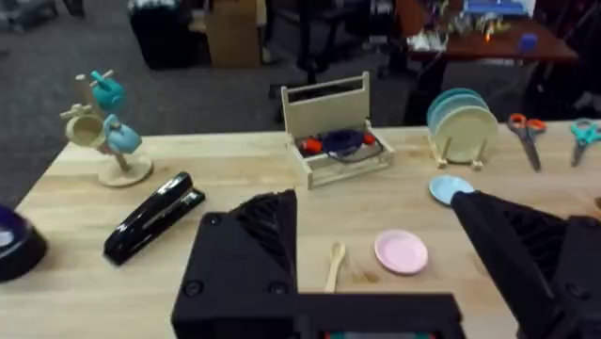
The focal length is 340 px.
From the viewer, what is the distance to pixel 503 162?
0.696m

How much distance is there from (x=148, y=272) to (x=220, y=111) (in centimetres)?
203.6

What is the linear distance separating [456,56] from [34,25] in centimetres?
446.5

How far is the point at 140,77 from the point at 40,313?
276.1cm

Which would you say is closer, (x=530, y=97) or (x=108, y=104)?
(x=108, y=104)

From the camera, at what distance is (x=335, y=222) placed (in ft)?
1.898

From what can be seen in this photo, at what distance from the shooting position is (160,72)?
2938mm

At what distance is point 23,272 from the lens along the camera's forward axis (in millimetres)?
503

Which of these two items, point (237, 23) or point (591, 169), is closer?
point (591, 169)

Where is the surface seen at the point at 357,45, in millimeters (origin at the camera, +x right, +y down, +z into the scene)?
(370, -798, 2222)

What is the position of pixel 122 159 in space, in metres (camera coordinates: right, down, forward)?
(-0.341, -0.019, 0.654)

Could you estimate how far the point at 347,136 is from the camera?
0.679m

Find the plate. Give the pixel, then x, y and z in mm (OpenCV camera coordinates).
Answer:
(400, 251), at (153, 127, 527)

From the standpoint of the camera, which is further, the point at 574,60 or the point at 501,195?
the point at 574,60

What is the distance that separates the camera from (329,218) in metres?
0.584

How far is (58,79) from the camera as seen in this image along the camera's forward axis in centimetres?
281.5

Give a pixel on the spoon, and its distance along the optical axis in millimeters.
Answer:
[335, 266], 512 millimeters

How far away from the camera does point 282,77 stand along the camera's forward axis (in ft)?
9.309

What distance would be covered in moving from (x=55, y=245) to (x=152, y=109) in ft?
6.875
